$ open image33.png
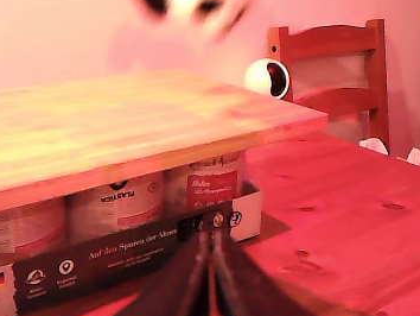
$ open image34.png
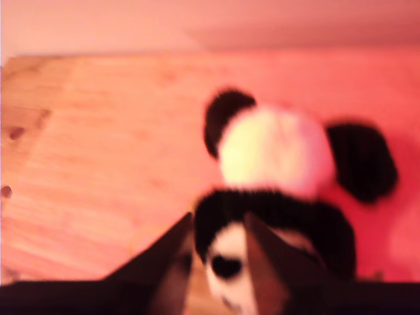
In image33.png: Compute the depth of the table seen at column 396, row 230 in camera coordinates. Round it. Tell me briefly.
Approximately 0.64 meters.

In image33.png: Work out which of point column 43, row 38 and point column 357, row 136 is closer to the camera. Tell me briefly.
Point column 43, row 38 sits closer.

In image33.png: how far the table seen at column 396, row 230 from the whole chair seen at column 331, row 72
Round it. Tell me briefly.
Best guess: 0.77 meters.

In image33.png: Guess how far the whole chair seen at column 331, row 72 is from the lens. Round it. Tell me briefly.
Its depth is about 1.34 meters.

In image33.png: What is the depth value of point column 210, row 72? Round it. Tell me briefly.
Roughly 1.00 meters.

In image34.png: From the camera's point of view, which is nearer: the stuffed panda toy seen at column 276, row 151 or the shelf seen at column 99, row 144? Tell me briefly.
The stuffed panda toy is nearer.

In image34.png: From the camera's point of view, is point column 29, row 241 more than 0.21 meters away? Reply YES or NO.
YES.

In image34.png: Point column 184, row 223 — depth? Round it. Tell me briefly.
That's 0.12 meters.

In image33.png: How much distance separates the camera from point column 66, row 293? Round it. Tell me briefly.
Maybe 0.49 meters.

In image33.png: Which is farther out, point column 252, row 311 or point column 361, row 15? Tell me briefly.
That's point column 361, row 15.

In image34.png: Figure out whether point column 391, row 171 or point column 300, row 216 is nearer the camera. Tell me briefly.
Going with point column 300, row 216.

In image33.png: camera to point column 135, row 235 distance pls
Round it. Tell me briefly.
It's 0.51 meters away.

